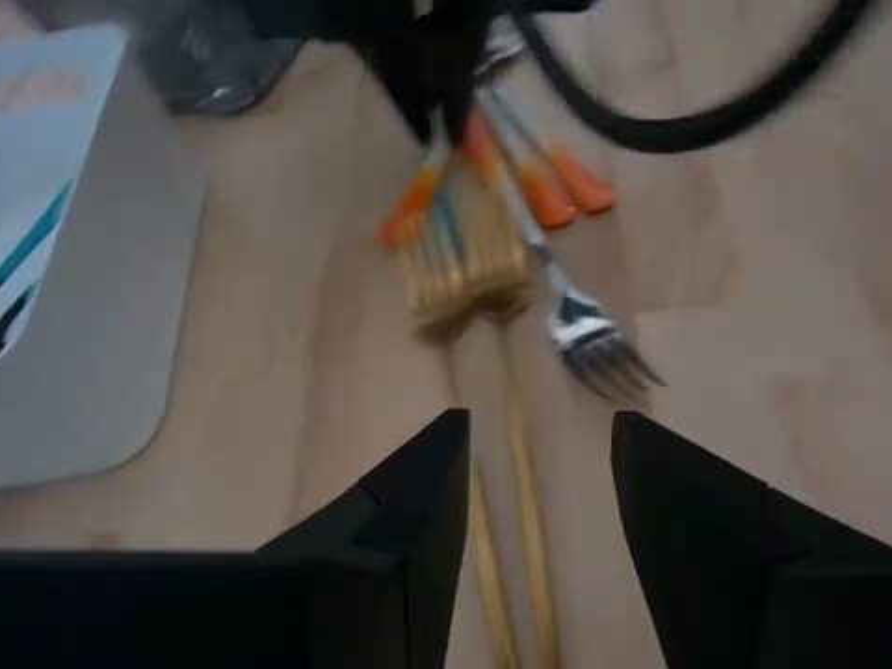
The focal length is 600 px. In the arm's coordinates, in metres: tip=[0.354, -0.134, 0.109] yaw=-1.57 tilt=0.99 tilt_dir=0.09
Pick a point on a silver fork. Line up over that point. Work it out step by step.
Silver fork: at (595, 344)
Spot straight below the gripper: (571, 594)
Offset right in the picture ~ 0.016 m
Offset up in the picture ~ 0.094 m
Picture right, in the arm's axes = (cos(yaw), sin(yaw)) = (cos(-1.57), sin(-1.57)) = (0.001, -1.000)
Picture up, in the arm's axes = (-sin(yaw), cos(yaw)) = (1.000, 0.001)
Move = offset right * picture right + offset up * picture up = 0.016 * (0.001, -1.000) + 0.094 * (1.000, 0.001) = (0.094, -0.016) m
New position = tip + move = (0.354, -0.134) + (0.094, -0.016) = (0.448, -0.150) m
Length of the move = sqrt(0.094**2 + (-0.016)**2) = 0.095 m
Lined up before moving (within 0.02 m)? 0.095 >= 0.02, so no
